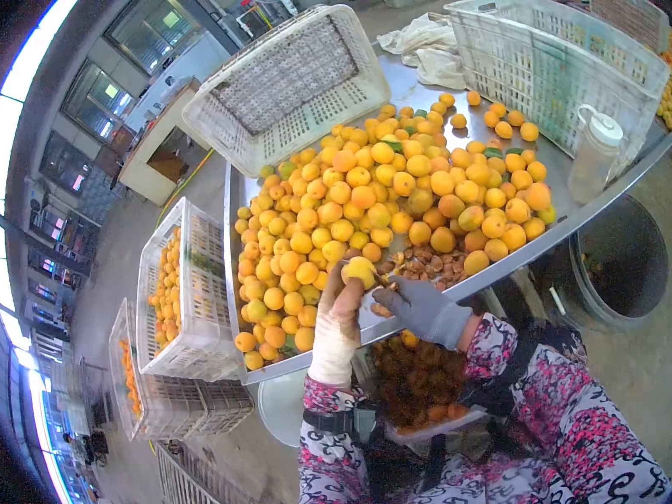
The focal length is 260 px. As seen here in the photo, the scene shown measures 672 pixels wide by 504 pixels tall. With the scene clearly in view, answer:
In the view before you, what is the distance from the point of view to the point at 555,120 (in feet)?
1.126

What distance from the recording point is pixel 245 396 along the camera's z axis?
92.4 cm

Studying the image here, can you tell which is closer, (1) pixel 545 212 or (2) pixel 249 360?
(1) pixel 545 212

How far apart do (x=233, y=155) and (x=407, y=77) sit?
0.625 m

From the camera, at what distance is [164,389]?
624mm

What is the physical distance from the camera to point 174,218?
2.579 feet

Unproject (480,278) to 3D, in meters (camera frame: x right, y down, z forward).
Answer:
(0.218, 0.041, 0.344)

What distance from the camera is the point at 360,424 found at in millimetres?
281

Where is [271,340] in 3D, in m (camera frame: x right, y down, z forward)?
(-0.133, 0.180, 0.491)

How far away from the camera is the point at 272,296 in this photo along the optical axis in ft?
1.652

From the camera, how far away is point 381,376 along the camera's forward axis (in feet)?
1.793

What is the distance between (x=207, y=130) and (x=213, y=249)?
0.369 m

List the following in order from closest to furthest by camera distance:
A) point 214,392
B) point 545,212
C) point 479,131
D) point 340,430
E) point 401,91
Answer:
point 340,430 → point 545,212 → point 479,131 → point 401,91 → point 214,392

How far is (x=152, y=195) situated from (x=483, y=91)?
2.433 meters

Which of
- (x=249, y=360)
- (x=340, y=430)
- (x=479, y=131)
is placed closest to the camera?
(x=340, y=430)

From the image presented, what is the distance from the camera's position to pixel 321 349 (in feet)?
1.026

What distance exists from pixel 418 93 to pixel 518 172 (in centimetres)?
43.7

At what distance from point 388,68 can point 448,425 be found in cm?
108.0

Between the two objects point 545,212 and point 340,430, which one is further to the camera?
point 545,212

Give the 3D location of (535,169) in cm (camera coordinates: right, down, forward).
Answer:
(37.3, -15.9, 36.0)

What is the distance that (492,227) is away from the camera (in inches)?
13.86

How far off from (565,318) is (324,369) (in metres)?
0.578
